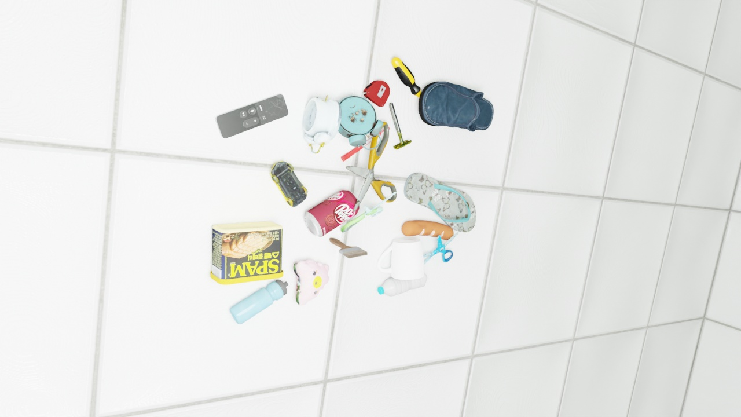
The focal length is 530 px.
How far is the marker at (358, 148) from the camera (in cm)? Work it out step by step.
Edge pixels: (342, 161), (387, 125)
Actual size parallel to the image plane ≈ 13.0 cm
Size in pixels = √((387 − 342)² + (161 − 125)²) = 58 px
Distance = focal length × actual size ÷ size in pixels = 530 × 13.0 ÷ 58 = 118.8 cm
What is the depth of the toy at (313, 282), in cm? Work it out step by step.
Edge pixels: (305, 259), (305, 304)
Actual size parallel to the image plane ≈ 9.7 cm
Size in pixels = 304 − 259 = 45 px
Distance = focal length × actual size ÷ size in pixels = 530 × 9.7 ÷ 45 = 114.2 cm
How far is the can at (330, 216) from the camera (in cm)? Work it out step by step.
Edge pixels: (307, 228), (355, 197)
Actual size parallel to the image plane ≈ 12.3 cm
Size in pixels = √((355 − 307)² + (228 − 197)²) = 57 px
Distance = focal length × actual size ÷ size in pixels = 530 × 12.3 ÷ 57 = 114.4 cm
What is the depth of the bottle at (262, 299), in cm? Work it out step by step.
Edge pixels: (233, 317), (287, 282)
Actual size parallel to the image plane ≈ 13.4 cm
Size in pixels = √((287 − 233)² + (317 − 282)²) = 64 px
Distance = focal length × actual size ÷ size in pixels = 530 × 13.4 ÷ 64 = 111.0 cm
